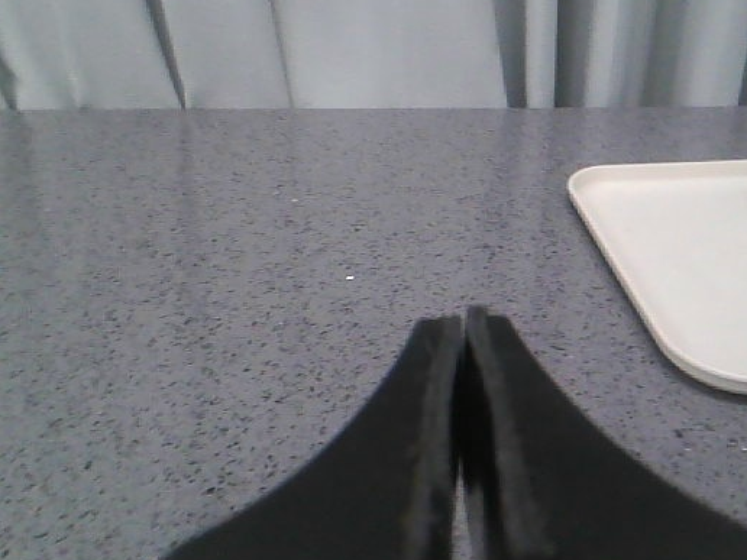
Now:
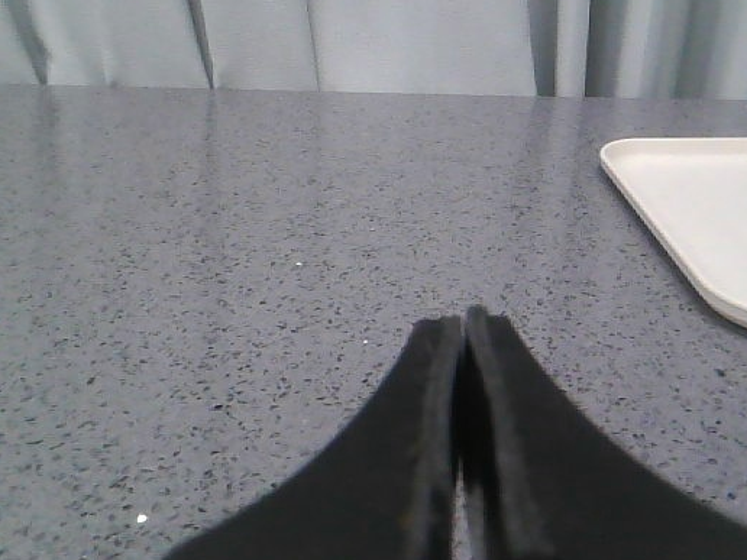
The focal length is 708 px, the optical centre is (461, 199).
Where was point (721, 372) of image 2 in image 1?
[679, 433]
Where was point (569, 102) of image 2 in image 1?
[539, 114]
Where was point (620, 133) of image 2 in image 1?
[588, 153]
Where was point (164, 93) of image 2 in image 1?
[134, 113]
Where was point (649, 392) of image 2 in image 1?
hidden
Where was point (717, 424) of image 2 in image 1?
hidden
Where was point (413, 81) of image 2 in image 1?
[385, 95]
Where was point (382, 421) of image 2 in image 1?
on the gripper
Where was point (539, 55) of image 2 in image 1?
[509, 66]
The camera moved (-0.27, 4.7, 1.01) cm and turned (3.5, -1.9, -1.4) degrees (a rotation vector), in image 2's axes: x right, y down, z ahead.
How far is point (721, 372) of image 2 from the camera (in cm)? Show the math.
In image 1: (679, 433)
Lens distortion: small
Without the rotation = (679, 433) rotated by (-3.5, 1.9, 1.4) degrees = (704, 491)
Parallax in y = 491 - 372 = 119 px
Pixels from centre = 491 - 199 = 292 px
Depth = (focal length * move down - pixels from centre * move ahead) / parallax = (708 * 4.7 - 292 * 1.01) / 119 = (3327.6 - 294.92) / 119 = 3032.68 / 119 = 25.5 cm
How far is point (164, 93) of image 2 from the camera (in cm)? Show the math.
In image 1: (134, 113)
Lens distortion: small
Without the rotation = (134, 113) rotated by (-3.5, 1.9, 1.4) degrees = (165, 150)
Parallax in y = 150 - 93 = 57 px
Pixels from centre = 150 - 199 = -49 px
Depth = (focal length * move down - pixels from centre * move ahead) / parallax = (708 * 4.7 - (-49) * 1.01) / 57 = (3327.6 - (-49.49)) / 57 = 3377.09 / 57 = 59.2 cm
